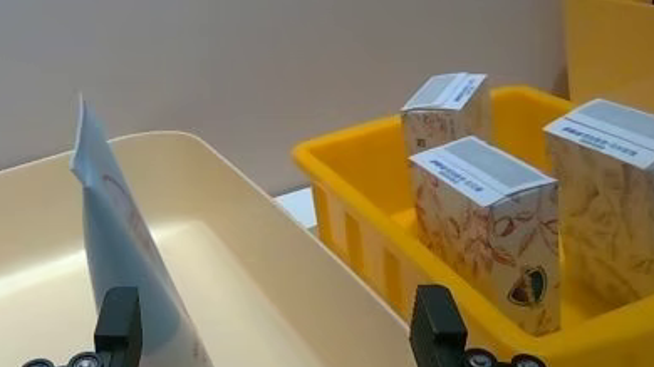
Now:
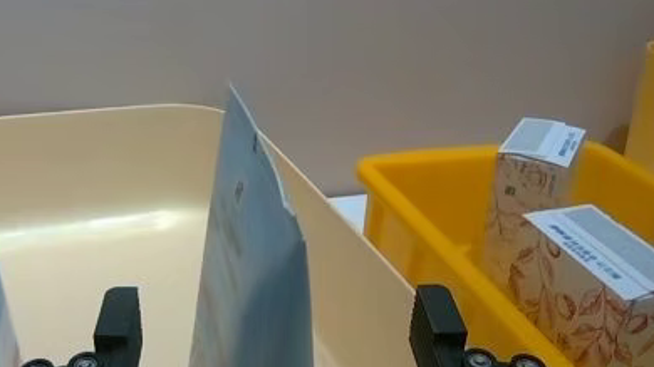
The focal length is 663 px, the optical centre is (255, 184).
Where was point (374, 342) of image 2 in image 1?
[309, 298]
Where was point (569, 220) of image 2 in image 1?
[448, 153]
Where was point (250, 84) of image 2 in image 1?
[194, 104]
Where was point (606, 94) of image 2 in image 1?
[540, 41]
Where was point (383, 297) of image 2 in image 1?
[304, 256]
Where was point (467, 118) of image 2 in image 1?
[408, 92]
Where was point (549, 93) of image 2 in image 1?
[482, 52]
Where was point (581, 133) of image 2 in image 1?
[481, 78]
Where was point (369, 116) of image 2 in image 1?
[314, 110]
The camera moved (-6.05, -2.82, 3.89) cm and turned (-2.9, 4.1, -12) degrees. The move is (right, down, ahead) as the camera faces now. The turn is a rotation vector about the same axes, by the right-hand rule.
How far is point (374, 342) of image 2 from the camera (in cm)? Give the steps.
In image 1: (309, 298)
Lens distortion: small
Without the rotation = (309, 298) rotated by (2.9, -4.1, 12) degrees = (240, 267)
Shift in x = 240 - 374 = -134 px
Pixels from centre = 240 - 255 = -15 px
Depth = (focal length × move right - pixels from centre × move ahead) / shift = (663 × (-6.05) - (-15) × 3.89) / (-134) = (-4011.15 - (-58.35)) / (-134) = -3952.8 / (-134) = 29.5 cm
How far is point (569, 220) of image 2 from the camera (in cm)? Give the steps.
In image 1: (448, 153)
Lens distortion: small
Without the rotation = (448, 153) rotated by (2.9, -4.1, 12) degrees = (404, 156)
Shift in x = 404 - 569 = -165 px
Pixels from centre = 404 - 255 = 149 px
Depth = (focal length × move right - pixels from centre × move ahead) / shift = (663 × (-6.05) - 149 × 3.89) / (-165) = (-4011.15 - 579.61) / (-165) = -4590.76 / (-165) = 27.8 cm
